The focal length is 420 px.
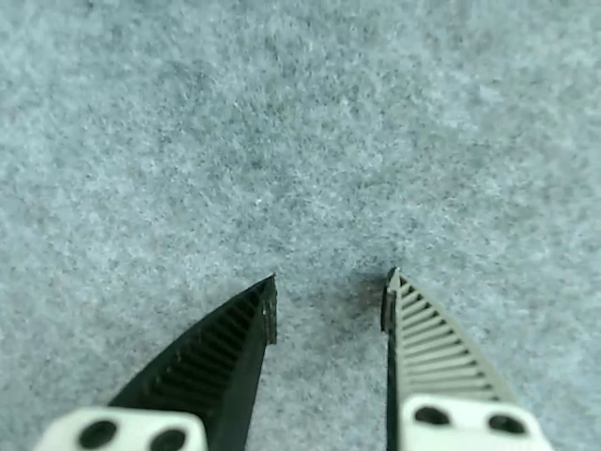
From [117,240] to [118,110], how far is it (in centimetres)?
3.8

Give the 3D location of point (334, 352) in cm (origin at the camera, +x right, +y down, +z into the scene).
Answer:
(1.1, 3.9, 13.1)

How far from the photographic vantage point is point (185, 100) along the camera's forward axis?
11.6 centimetres

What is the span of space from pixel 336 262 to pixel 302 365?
0.04 metres

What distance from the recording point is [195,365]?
0.300 feet

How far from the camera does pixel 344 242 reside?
0.399ft

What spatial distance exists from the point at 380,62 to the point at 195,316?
0.299 feet

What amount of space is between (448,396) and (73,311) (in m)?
0.11

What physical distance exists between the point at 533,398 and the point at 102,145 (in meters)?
0.15

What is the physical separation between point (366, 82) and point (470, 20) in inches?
1.13

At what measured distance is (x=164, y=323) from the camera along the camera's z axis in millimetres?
134

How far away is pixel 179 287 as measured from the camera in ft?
0.43

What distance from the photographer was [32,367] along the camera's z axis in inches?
5.58

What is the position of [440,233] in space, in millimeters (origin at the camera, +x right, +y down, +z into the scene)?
(40, 2, 119)

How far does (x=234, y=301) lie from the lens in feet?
0.37

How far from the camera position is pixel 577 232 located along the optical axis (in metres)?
0.12

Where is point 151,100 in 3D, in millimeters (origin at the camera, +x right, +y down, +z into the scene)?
(-40, -34, 117)

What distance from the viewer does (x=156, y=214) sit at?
12.5 centimetres
